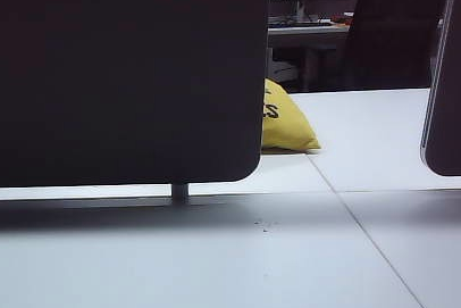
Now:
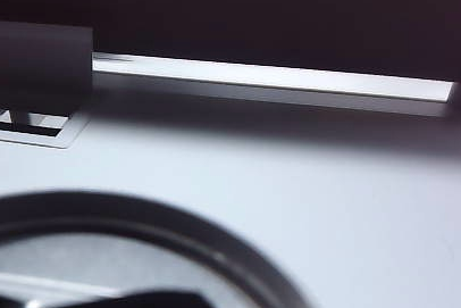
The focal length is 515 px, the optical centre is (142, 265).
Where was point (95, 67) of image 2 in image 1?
out of view
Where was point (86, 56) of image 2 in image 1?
out of view
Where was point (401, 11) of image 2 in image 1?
[119, 147]
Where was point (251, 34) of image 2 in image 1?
[36, 168]
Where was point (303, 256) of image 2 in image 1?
[46, 290]
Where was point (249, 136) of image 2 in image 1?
[38, 230]
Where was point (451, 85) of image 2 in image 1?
[170, 186]
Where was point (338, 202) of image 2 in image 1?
[79, 260]
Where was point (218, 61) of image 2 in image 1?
[21, 186]
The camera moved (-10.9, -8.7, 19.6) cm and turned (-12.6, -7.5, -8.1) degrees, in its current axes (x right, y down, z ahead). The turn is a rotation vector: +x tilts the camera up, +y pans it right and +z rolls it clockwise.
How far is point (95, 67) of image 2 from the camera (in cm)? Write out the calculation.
Match in image 1: out of view, so can't triangulate
Depth ≈ 48.6 cm
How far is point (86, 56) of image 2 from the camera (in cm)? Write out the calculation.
Match in image 1: out of view, so can't triangulate
Depth ≈ 43.7 cm
